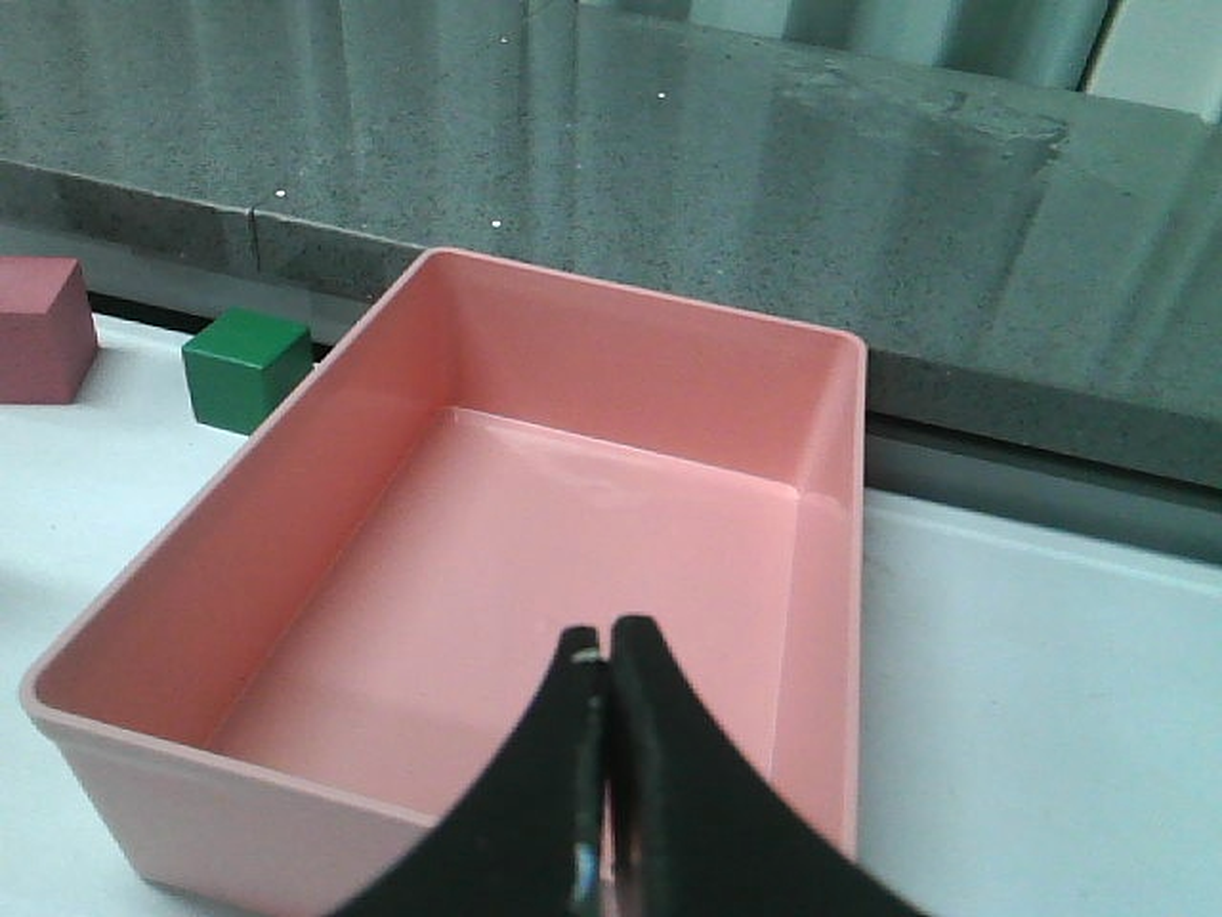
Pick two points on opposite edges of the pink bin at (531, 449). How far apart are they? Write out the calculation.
Real size ≈ 25.5 cm
Edges: (119, 577), (858, 592)
Size in the image = √((858 − 119)² + (592 − 577)²) = 739 px
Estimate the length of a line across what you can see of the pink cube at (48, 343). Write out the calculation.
Real size ≈ 7.8 cm
Edges: (48, 258), (48, 402)
Size in the image = 402 − 258 = 144 px
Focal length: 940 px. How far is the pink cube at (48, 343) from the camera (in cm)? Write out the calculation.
Depth = focal length × real size ÷ size in the image = 940 × 7.8 ÷ 144 = 50.9 cm
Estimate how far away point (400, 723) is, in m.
0.388
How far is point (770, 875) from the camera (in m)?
0.065
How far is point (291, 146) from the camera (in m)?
0.617
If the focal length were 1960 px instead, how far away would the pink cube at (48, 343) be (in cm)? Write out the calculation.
Depth = focal length × real size ÷ size in the image = 1960 × 7.8 ÷ 144 = 106.2 cm
